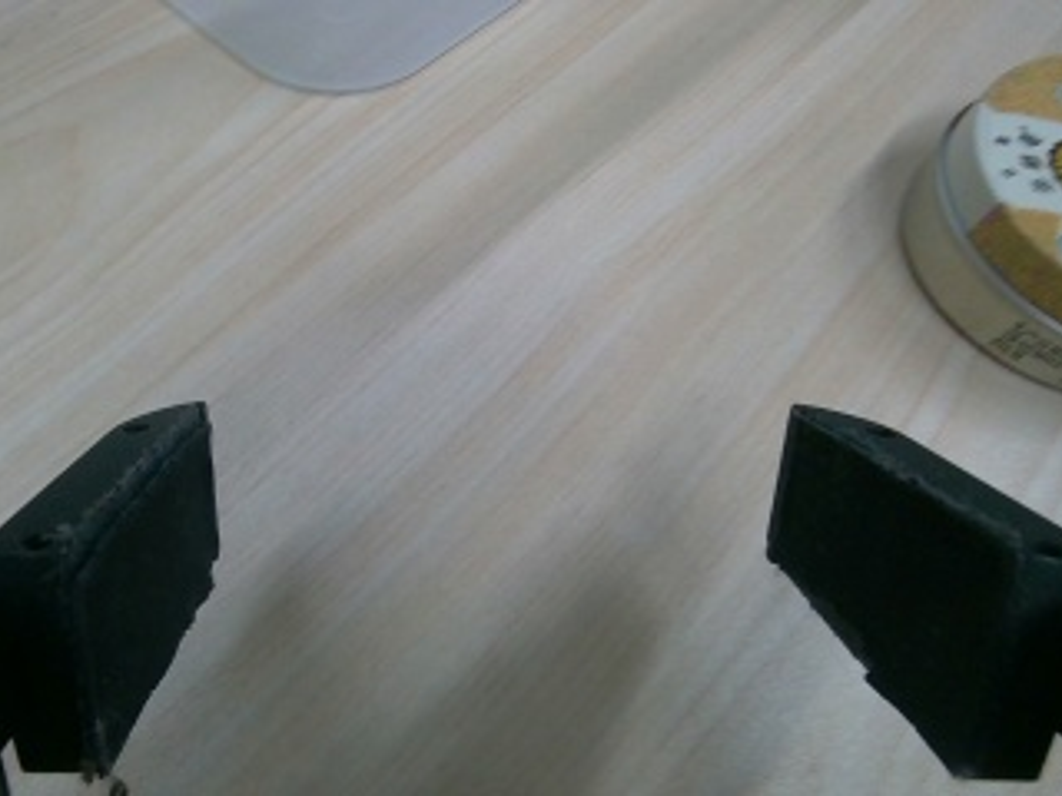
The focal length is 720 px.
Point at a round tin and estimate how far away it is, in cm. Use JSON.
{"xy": [1037, 233], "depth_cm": 12.6}
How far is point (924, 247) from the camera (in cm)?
14.7
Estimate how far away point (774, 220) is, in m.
0.16
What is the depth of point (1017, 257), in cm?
12.9
